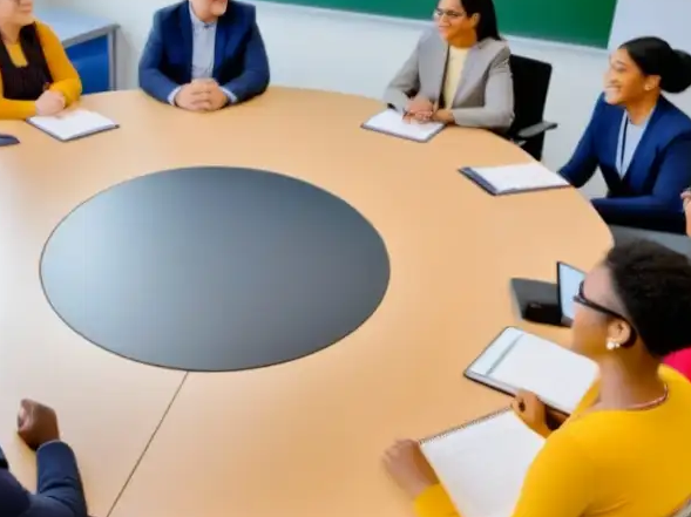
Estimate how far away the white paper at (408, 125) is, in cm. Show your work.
Edge pixels: (370, 116), (437, 134)
Physical size ≈ 27.5 cm
Size in pixels = √((437 − 370)² + (134 − 116)²) = 69 px
Focal length ≈ 930 px
Distance = focal length × physical size / size in pixels = 930 × 27.5 / 69 = 370.7 cm
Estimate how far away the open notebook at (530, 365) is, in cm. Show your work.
Edge pixels: (484, 349), (587, 390)
Physical size ≈ 26.5 cm
Size in pixels = √((587 − 484)² + (390 − 349)²) = 111 px
Distance = focal length × physical size / size in pixels = 930 × 26.5 / 111 = 222.0 cm
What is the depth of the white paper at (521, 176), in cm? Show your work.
Edge pixels: (460, 170), (569, 186)
Physical size ≈ 38.3 cm
Size in pixels = √((569 − 460)² + (186 − 170)²) = 110 px
Distance = focal length × physical size / size in pixels = 930 × 38.3 / 110 = 323.8 cm
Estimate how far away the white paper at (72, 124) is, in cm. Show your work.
Edge pixels: (28, 119), (118, 125)
Physical size ≈ 35.8 cm
Size in pixels = √((118 − 28)² + (125 − 119)²) = 90 px
Distance = focal length × physical size / size in pixels = 930 × 35.8 / 90 = 369.9 cm
